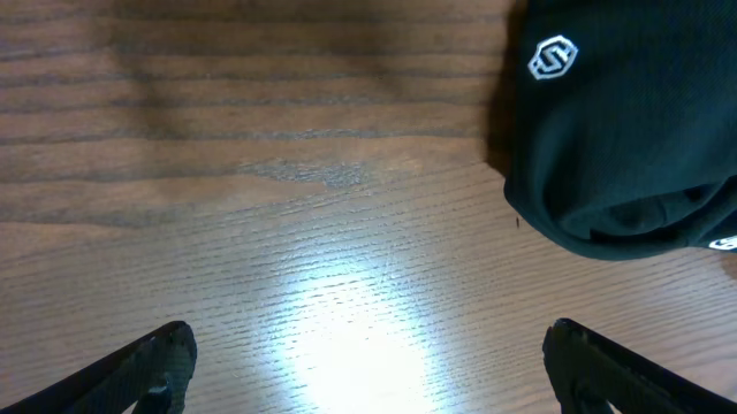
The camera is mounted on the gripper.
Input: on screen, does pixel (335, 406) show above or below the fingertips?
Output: Below
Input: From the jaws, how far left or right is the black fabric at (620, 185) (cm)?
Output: Right by 10.0 cm
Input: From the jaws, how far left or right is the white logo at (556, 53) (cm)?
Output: Right by 7.9 cm
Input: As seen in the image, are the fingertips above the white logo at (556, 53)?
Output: No
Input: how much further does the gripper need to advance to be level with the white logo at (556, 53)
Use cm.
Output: About 9.8 cm
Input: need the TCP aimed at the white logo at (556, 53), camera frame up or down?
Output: Up
